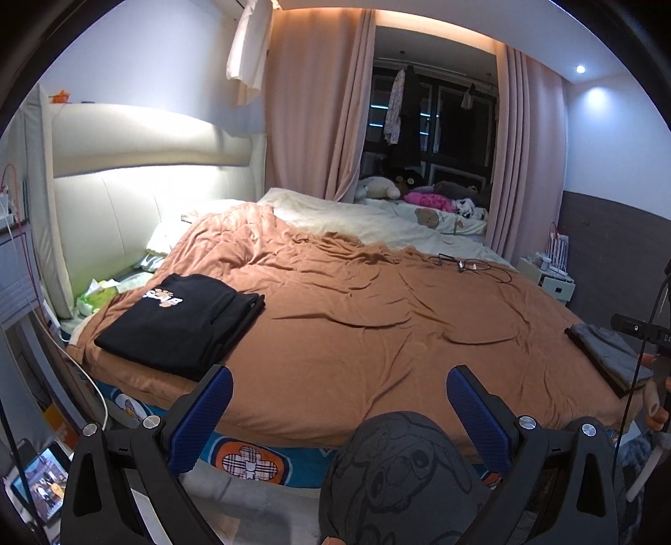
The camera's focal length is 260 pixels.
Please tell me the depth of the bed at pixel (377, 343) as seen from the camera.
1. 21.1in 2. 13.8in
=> 1. 21.1in
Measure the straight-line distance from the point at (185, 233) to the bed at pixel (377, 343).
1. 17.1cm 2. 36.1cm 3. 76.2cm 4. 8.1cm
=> 3. 76.2cm
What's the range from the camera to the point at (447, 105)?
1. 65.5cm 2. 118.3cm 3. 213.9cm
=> 3. 213.9cm
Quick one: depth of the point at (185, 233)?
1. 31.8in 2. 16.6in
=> 1. 31.8in
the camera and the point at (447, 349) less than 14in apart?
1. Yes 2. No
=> 2. No
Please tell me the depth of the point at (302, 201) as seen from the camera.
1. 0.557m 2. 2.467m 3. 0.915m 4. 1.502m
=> 4. 1.502m
